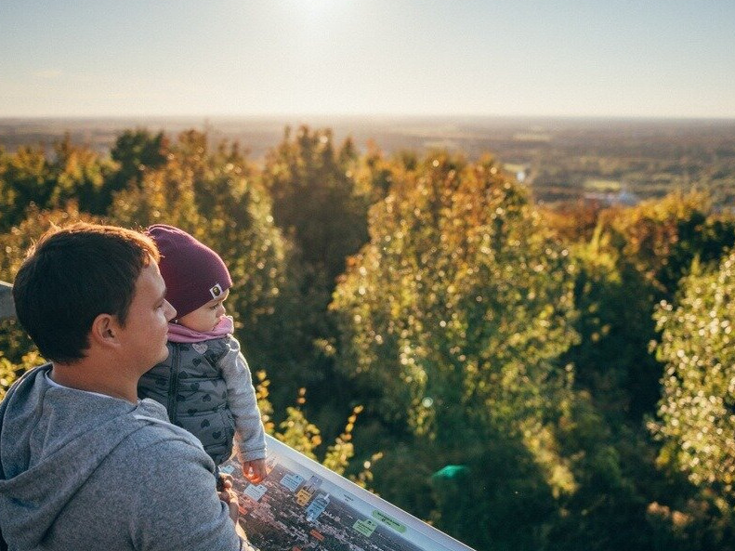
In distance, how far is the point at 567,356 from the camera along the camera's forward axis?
57.3ft

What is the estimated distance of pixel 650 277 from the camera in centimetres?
1845

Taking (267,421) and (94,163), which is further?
(94,163)

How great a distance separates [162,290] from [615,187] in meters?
60.3

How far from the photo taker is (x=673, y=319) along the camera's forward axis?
10.9m

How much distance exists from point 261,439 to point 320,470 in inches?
14.1

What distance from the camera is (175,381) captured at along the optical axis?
2.56 metres

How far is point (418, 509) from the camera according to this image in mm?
9499

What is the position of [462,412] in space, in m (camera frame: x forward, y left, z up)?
(10.78, -1.82, -2.61)

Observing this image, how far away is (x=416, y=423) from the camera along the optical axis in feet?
37.1

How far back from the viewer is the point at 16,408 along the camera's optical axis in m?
1.66

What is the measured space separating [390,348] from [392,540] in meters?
9.70

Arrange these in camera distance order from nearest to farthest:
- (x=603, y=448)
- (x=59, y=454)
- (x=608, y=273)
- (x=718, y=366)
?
(x=59, y=454), (x=718, y=366), (x=603, y=448), (x=608, y=273)

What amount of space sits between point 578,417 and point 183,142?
475 inches

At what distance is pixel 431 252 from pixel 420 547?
9148mm

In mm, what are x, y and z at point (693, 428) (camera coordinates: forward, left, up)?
(9785, -5823, -2733)

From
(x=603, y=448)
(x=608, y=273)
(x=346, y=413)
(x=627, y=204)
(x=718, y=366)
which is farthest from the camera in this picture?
(x=627, y=204)

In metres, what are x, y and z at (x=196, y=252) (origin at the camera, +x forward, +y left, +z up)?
(2.55, 0.73, 0.10)

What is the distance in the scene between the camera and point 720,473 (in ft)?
29.7

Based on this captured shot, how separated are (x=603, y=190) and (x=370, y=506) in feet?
191

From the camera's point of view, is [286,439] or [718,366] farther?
[718,366]

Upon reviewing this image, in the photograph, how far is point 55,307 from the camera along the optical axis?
1.47 metres

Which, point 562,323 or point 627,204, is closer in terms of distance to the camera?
point 562,323
